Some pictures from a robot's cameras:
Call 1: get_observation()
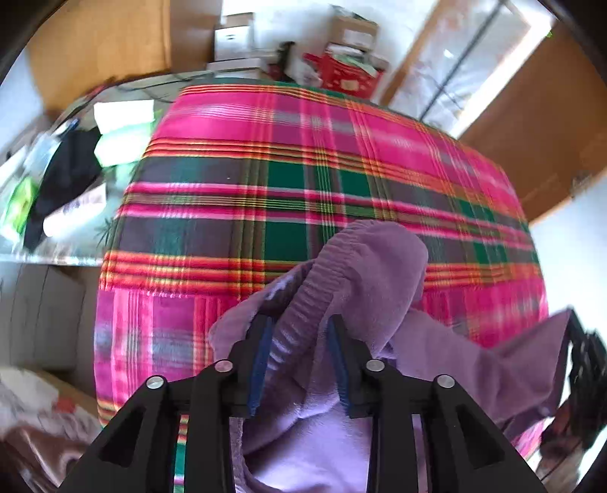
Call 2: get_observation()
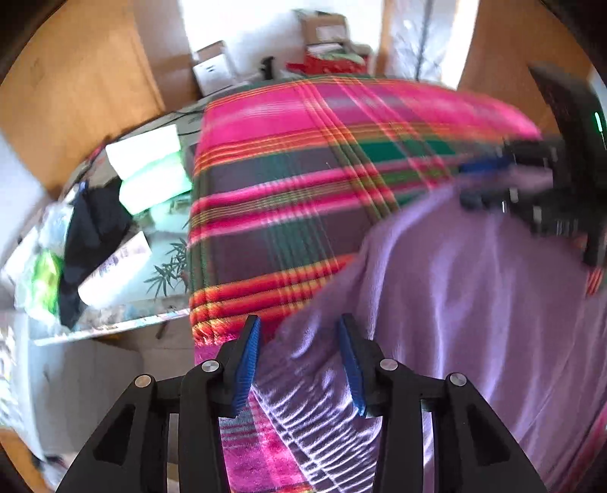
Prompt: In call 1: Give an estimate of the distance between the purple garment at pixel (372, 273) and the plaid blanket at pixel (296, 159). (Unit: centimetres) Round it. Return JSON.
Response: {"value_cm": 17}

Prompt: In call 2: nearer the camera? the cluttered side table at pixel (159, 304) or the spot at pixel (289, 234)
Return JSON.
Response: {"value": "spot at pixel (289, 234)"}

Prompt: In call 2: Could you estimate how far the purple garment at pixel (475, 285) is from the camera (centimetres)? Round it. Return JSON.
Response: {"value_cm": 13}

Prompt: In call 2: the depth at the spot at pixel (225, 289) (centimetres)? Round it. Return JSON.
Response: {"value_cm": 14}

